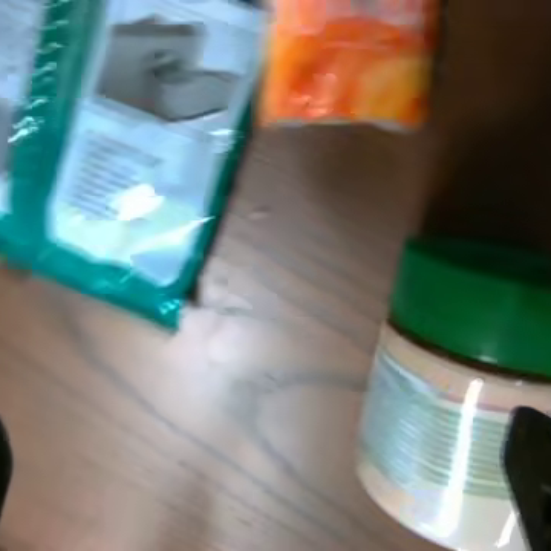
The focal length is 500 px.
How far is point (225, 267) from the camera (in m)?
0.209
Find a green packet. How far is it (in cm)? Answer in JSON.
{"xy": [77, 153], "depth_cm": 19.2}
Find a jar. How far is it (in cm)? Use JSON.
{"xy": [495, 389], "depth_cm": 13.0}
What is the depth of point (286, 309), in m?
0.207
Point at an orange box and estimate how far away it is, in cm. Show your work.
Position in the image: (352, 61)
Endpoints: (269, 58), (433, 65)
Size in the image = √((433 − 269)² + (65 − 58)²) = 164 px
Actual size ≈ 5.0 cm
Depth = focal length × actual size ÷ size in the image = 500 × 5.0 ÷ 164 = 15.2 cm
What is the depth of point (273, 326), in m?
0.210
